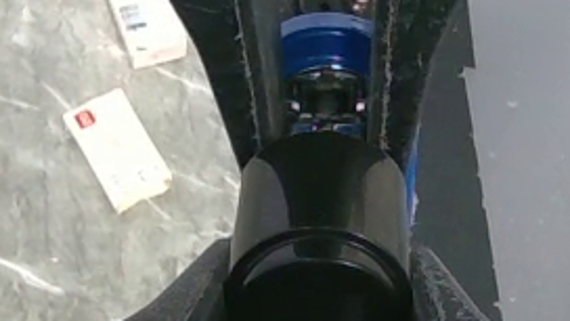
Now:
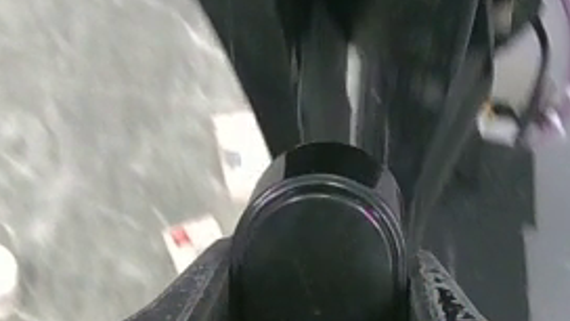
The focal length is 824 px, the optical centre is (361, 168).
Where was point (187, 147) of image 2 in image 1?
[74, 9]
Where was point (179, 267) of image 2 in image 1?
[86, 151]
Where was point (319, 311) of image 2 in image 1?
on the gripper
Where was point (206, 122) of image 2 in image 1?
out of view
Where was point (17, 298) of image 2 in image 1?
out of view
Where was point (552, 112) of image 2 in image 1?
out of view
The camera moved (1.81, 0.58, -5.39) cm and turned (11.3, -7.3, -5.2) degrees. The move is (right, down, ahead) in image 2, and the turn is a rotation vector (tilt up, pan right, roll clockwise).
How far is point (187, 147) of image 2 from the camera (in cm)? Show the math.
Same point in image 1: (74, 9)
Lens distortion: small
Corrected for the turn = (74, 9) rotated by (-11.3, 7.3, 5.2) degrees = (199, 157)
Parallax in x = 199 - 187 = 12 px
Pixels from centre = 199 - 361 = -162 px
Depth = (focal length * move right - pixels from centre * move ahead) / parallax = (824 * 1.81 - (-162) * (-5.39)) / 12 = (1491.44 - 873.18) / 12 = 618.26 / 12 = 51.5 cm
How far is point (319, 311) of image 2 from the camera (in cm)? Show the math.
Same point in image 1: it moves with the camera, so can't triangulate
Depth ≈ 10.9 cm
